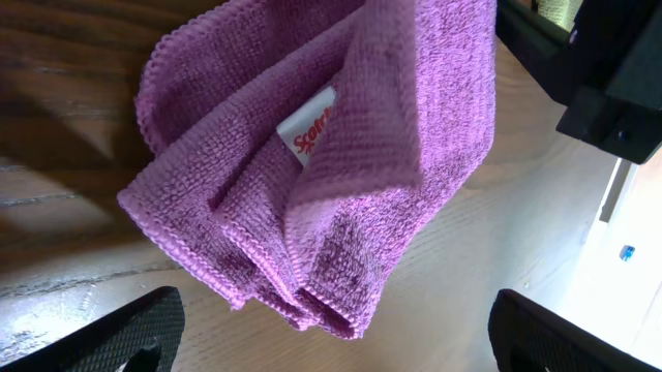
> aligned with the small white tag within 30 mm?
no
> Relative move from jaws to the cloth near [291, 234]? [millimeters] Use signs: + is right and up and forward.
-12, +14, +15
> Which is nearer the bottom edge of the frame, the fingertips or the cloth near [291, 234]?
the fingertips
